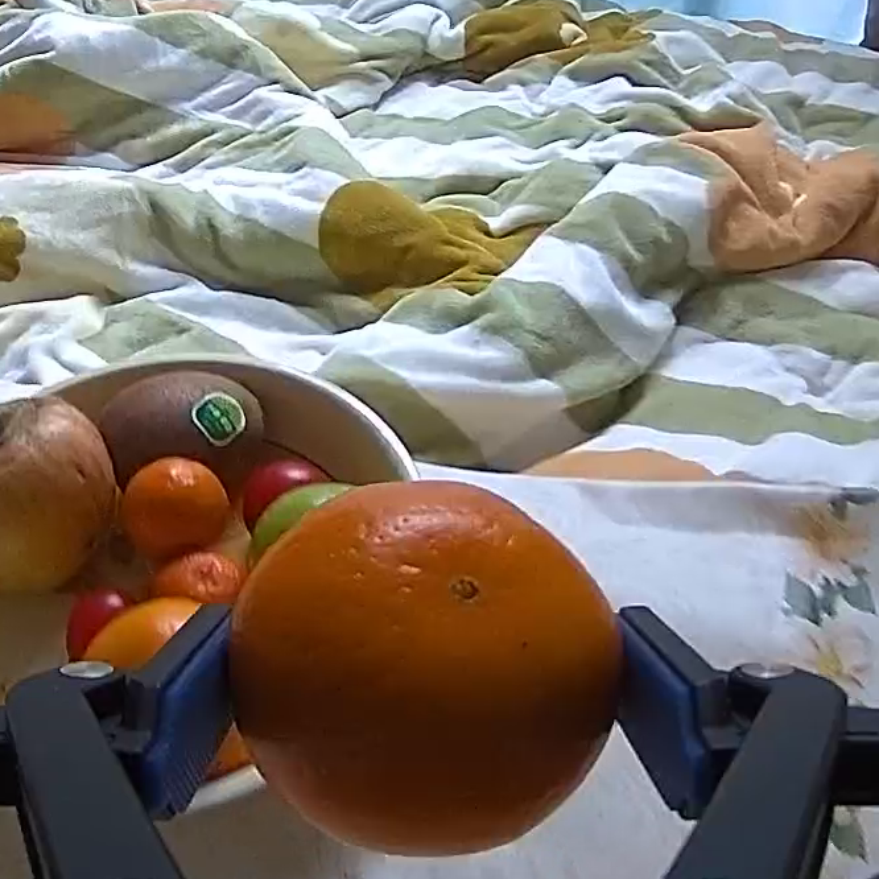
Q1. Suppose a person claims the kiwi at [197, 416] is farther from the lens than the orange at [424, 653]. Is that person right or wrong?
A1. right

Q2. If the items were numbered upward starting from the bottom of the picture, which of the kiwi at [197, 416] or the orange at [424, 653] gets the larger number?
A2. the kiwi

Q3. Switching this landscape shot to portrait by rotating it 90 degrees to the right, is the orange at [424, 653] below or above the kiwi at [197, 416]?
A3. below

Q4. Suppose the image is mirrored across its horizontal midline. Is the kiwi at [197, 416] then left or right of centre?
A4. left

